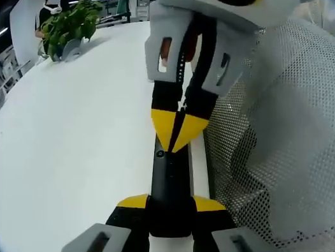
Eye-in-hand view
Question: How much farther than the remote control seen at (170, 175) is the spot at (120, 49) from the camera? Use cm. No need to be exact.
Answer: 29 cm

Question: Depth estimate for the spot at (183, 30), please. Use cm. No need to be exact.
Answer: 8 cm

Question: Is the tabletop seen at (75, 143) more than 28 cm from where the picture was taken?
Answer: No

